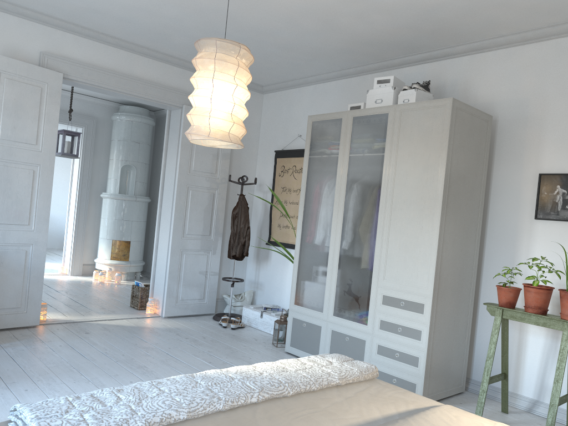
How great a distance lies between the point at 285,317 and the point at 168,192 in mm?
1994

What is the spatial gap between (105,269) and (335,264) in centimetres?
473

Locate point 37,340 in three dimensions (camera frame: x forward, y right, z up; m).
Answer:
(4.13, -2.07, -0.99)

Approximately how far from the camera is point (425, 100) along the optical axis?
3.90 metres

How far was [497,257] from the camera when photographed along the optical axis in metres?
3.86

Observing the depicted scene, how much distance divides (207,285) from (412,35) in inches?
135

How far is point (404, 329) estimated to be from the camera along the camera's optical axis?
3588mm

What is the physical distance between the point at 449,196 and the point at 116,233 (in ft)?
18.3

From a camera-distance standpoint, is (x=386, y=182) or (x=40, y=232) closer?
(x=386, y=182)

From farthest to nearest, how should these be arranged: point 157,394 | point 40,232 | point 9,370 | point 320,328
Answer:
point 40,232, point 320,328, point 9,370, point 157,394

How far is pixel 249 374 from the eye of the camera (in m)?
1.90

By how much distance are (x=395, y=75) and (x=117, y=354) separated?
139 inches

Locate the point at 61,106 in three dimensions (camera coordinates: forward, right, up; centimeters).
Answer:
(746, -338, 176)

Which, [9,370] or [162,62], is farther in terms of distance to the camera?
[162,62]

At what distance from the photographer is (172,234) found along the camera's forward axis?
538 cm

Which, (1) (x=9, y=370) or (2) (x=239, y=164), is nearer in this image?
(1) (x=9, y=370)

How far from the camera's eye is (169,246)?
545 cm

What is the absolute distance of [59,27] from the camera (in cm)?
451

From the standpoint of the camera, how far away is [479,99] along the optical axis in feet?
13.3

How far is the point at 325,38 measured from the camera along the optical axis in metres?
4.29

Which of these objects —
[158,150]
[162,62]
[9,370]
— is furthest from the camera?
[158,150]

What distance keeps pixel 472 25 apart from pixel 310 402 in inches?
125

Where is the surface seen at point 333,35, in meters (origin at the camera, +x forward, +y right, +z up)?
(4.21, 0.42, 1.59)
